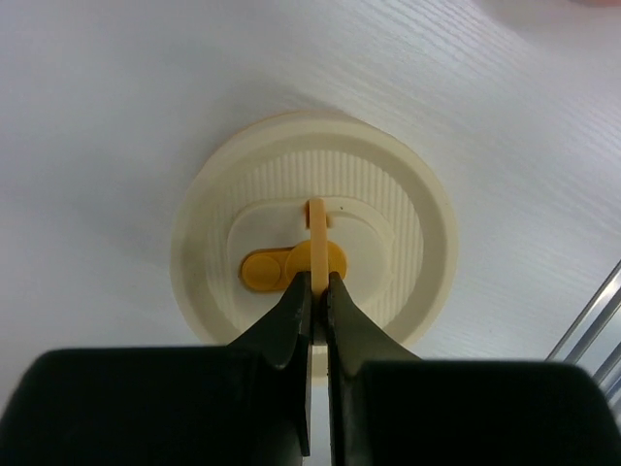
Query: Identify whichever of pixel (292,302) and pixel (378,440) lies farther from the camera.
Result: Pixel (292,302) is farther.
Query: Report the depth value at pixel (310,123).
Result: Roughly 13.4 centimetres from the viewpoint.
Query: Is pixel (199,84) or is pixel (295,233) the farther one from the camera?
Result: Farther: pixel (199,84)
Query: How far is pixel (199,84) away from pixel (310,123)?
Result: Best guess: 8.2 centimetres.
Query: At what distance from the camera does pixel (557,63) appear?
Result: Roughly 19.8 centimetres.
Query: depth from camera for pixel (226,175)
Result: 13.8 centimetres from the camera.
